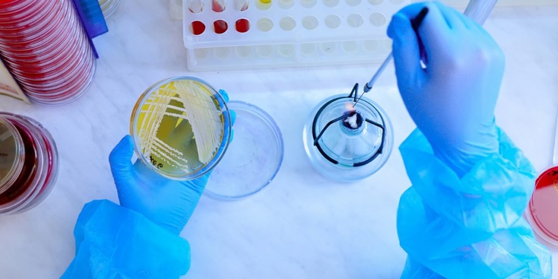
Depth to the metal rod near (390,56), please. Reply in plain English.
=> The z-distance from the camera to the metal rod near (390,56) is 49.2 centimeters.
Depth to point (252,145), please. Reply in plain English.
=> The z-distance from the camera to point (252,145) is 62.0 centimeters.
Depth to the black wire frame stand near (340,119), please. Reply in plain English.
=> The z-distance from the camera to the black wire frame stand near (340,119) is 56.8 centimeters.
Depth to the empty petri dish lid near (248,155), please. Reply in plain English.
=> The z-distance from the camera to the empty petri dish lid near (248,155) is 61.7 centimeters.
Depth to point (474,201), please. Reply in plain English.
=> The z-distance from the camera to point (474,201) is 48.7 centimeters.
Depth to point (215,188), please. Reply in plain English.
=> The z-distance from the camera to point (215,188) is 60.1 centimeters.
